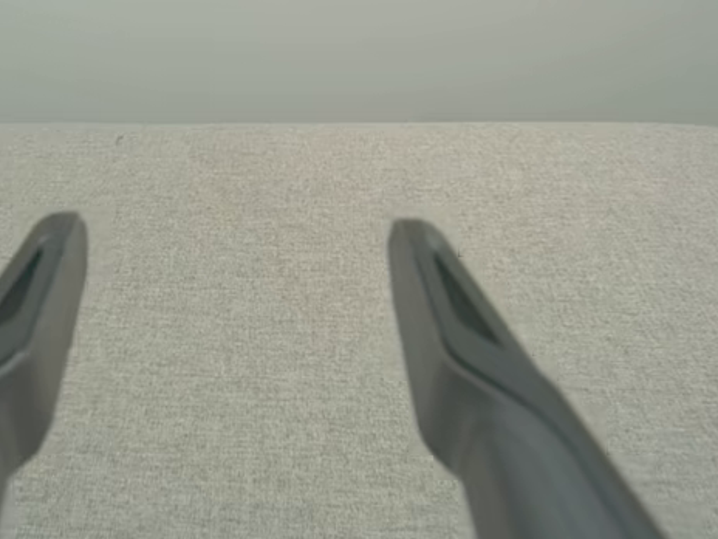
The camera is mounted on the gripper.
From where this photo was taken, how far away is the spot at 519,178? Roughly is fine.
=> 0.46 m
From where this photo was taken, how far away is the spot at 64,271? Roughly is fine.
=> 0.10 m
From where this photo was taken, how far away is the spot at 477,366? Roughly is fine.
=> 0.09 m
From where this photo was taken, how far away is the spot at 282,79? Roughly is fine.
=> 0.70 m
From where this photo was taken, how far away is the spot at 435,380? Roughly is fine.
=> 0.09 m
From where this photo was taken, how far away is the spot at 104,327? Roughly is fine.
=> 0.33 m
